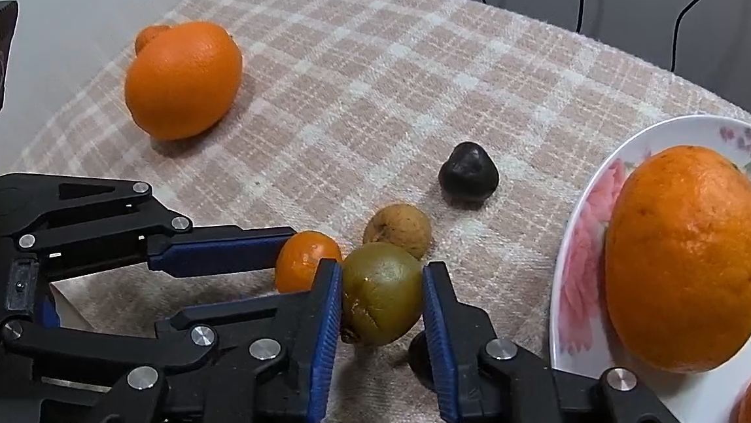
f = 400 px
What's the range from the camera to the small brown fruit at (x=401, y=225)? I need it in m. about 0.150 m
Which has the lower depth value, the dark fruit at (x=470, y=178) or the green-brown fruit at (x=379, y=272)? the green-brown fruit
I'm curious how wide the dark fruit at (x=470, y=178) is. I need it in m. about 0.023 m
